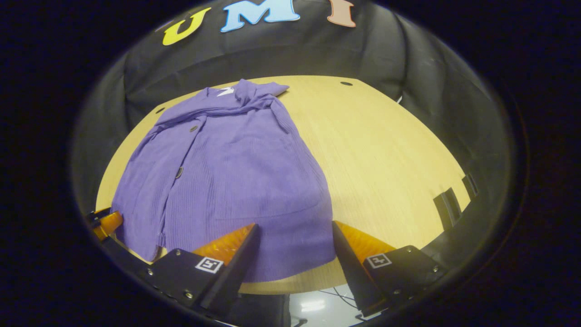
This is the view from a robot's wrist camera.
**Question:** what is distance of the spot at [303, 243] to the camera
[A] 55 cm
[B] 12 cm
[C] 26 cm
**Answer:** [B]

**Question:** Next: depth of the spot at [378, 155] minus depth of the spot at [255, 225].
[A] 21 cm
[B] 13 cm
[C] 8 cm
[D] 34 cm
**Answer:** [C]

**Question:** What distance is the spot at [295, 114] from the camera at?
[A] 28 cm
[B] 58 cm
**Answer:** [A]

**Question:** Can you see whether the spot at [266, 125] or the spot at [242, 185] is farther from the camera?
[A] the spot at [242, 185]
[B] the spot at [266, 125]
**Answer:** [B]

